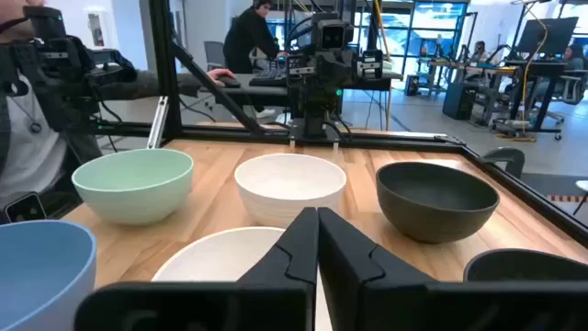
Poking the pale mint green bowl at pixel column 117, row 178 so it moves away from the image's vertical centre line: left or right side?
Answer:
Right
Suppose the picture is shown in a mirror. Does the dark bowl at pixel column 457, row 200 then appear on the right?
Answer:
No
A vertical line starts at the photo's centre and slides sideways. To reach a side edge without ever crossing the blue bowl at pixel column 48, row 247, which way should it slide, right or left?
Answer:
Right
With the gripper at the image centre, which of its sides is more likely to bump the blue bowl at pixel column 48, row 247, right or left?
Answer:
Left
